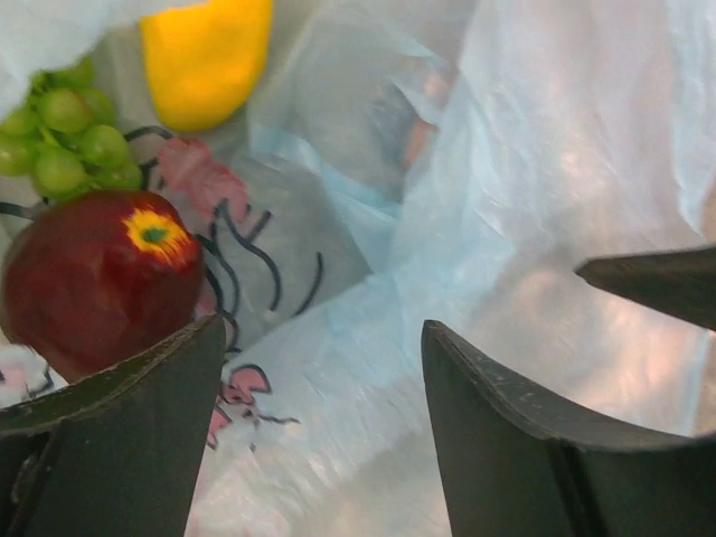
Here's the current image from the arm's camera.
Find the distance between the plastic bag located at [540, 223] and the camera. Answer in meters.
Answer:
0.221 meters
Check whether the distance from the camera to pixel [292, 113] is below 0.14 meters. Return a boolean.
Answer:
false
